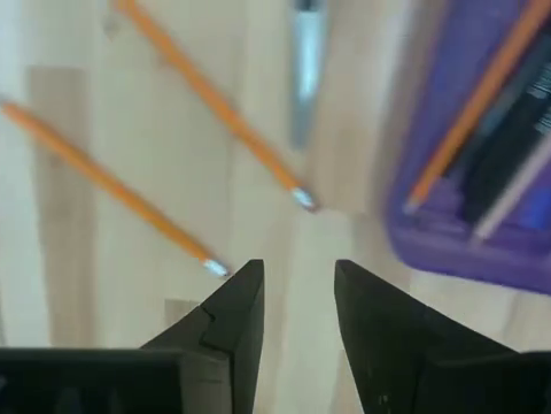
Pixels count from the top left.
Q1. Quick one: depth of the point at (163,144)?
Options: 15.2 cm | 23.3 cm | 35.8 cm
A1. 23.3 cm

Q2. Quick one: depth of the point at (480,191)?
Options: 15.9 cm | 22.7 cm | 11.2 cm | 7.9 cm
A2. 22.7 cm

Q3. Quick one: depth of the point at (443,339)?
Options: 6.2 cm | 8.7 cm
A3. 6.2 cm

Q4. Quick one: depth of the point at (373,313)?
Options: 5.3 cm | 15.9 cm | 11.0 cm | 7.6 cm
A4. 7.6 cm

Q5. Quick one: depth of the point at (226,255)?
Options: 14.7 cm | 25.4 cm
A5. 25.4 cm

